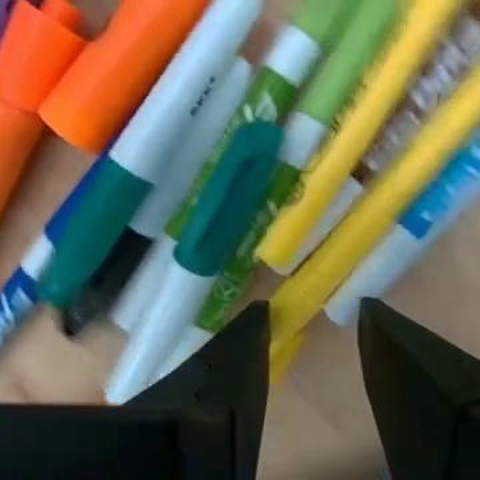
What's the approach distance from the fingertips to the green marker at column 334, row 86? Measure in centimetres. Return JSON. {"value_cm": 1.1}
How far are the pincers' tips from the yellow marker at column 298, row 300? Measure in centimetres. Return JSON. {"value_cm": 0.6}
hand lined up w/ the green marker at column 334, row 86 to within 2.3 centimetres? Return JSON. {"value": false}
